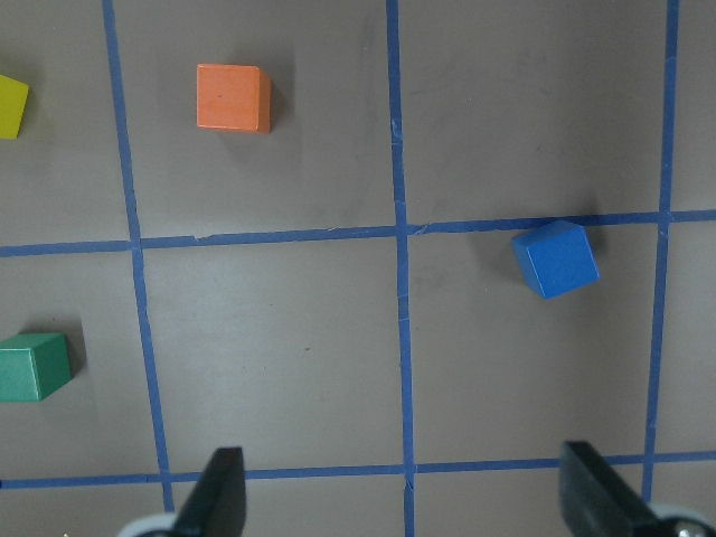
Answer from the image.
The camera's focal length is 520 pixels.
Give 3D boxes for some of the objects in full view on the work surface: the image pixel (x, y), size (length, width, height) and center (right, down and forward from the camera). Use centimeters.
- blue cube: [555, 258]; [5.4, 5.3, 5.4]; [16.4, -1.1, 44.7] cm

